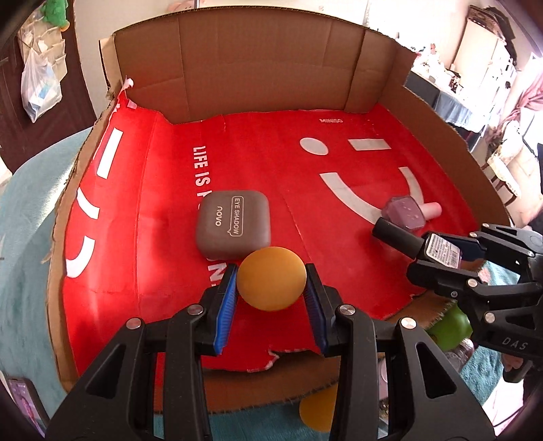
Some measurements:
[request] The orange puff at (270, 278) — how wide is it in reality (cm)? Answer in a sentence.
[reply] To grasp the orange puff at (270, 278), the gripper must open about 3.7 centimetres.
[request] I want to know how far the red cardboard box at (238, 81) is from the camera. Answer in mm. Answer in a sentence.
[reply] The z-distance from the camera to the red cardboard box at (238, 81) is 199 millimetres.
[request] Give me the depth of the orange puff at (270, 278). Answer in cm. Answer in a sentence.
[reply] The depth of the orange puff at (270, 278) is 10.5 centimetres.
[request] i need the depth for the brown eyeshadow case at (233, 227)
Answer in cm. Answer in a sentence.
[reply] From the lens, the brown eyeshadow case at (233, 227) is about 12.8 centimetres away.
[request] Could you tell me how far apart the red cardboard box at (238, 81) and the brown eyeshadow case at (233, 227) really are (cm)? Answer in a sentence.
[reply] The distance of the red cardboard box at (238, 81) from the brown eyeshadow case at (233, 227) is about 17.5 centimetres.
